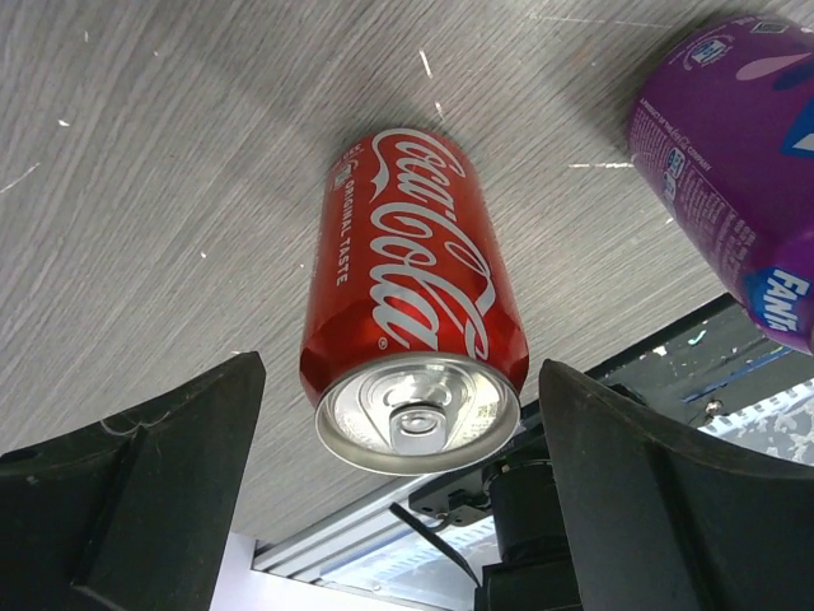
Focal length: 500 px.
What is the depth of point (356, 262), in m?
0.132
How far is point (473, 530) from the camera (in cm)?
46.1
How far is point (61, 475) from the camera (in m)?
0.062
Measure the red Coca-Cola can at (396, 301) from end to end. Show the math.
Physical size ≈ 11.7 cm
Edges: (351, 148), (446, 469)
Size in the image = √((446 - 351)² + (469 - 148)²) = 335 px
